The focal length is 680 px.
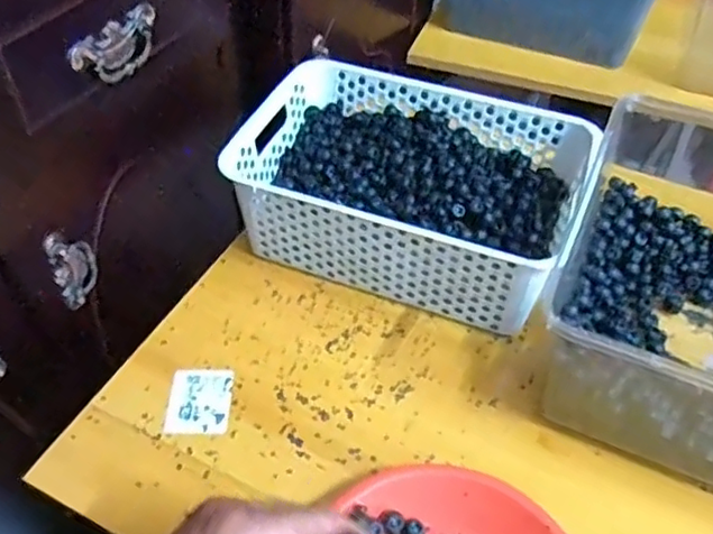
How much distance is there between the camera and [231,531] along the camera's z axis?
1.057 ft

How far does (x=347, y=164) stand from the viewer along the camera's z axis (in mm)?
660

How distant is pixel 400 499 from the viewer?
1.612 feet

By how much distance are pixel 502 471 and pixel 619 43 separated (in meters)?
0.62

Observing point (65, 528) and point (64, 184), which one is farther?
point (65, 528)

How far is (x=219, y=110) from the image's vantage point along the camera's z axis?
0.70m

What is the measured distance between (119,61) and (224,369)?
266 mm

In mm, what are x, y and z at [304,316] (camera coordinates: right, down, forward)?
(-47, 46, 624)

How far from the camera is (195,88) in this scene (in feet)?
2.15

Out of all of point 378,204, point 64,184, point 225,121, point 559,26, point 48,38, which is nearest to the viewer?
point 48,38

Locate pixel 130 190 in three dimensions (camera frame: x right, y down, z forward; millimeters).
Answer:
(-215, -73, 646)

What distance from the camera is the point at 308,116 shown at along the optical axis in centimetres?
71.9

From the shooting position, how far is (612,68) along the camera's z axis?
90.9 centimetres

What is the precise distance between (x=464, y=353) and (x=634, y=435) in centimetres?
15.5

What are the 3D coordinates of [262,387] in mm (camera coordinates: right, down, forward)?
(-79, 101, 572)

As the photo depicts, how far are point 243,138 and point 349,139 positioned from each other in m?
0.12

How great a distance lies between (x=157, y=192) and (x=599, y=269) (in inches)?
16.86

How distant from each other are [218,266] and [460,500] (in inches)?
12.41

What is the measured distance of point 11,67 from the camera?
471 mm

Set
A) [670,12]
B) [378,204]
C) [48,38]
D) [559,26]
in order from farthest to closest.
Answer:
1. [670,12]
2. [559,26]
3. [378,204]
4. [48,38]

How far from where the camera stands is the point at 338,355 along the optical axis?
597mm

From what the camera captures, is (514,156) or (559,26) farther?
(559,26)

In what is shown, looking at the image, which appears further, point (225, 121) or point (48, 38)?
point (225, 121)
